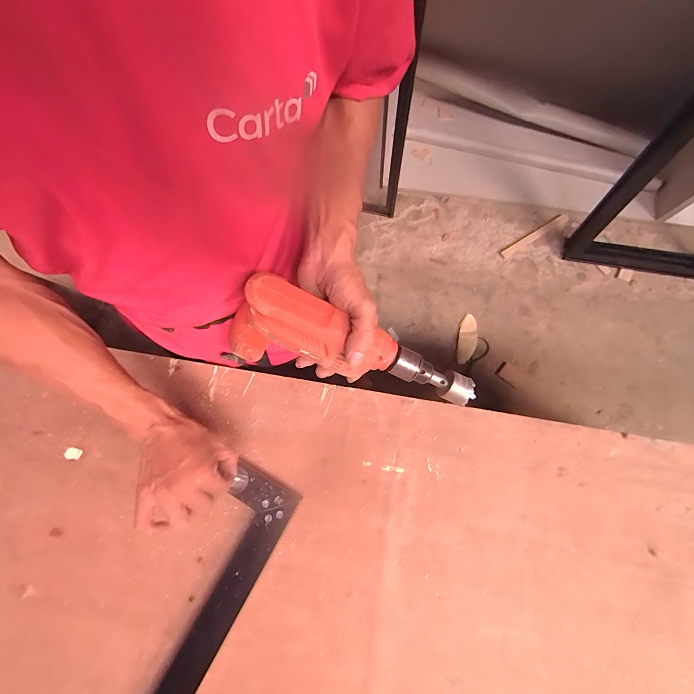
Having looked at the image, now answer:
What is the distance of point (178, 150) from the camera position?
20.0 centimetres

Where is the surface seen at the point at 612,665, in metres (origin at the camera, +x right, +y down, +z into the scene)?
(0.339, 0.407, 0.406)

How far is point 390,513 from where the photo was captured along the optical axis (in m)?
0.468

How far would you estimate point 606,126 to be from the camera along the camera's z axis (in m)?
1.379

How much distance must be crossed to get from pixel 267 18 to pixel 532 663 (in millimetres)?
698

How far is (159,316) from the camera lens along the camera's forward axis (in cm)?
37.1

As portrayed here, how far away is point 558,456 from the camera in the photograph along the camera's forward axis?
46.6cm

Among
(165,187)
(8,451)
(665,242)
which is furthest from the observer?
(665,242)

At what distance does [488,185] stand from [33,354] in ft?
6.155

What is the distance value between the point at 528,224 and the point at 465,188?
37.7 cm

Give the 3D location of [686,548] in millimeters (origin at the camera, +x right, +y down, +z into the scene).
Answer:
(458, 272, 428)

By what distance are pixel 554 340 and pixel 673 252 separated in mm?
596

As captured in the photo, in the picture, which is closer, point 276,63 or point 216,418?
point 276,63

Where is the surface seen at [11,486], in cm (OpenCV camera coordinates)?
(-54.0, 22.4, 51.0)

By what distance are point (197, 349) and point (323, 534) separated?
13.13 inches

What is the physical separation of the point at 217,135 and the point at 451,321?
1299 millimetres

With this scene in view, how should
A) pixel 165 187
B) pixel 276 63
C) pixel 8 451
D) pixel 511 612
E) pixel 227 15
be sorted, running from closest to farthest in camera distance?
pixel 227 15
pixel 276 63
pixel 165 187
pixel 511 612
pixel 8 451

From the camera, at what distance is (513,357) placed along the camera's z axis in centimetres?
132.7

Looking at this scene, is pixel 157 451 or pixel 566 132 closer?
pixel 157 451

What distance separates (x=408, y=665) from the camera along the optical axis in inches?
16.53

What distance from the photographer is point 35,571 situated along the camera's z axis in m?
0.468

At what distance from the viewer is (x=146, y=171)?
0.206 meters

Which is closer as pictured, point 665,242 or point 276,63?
point 276,63
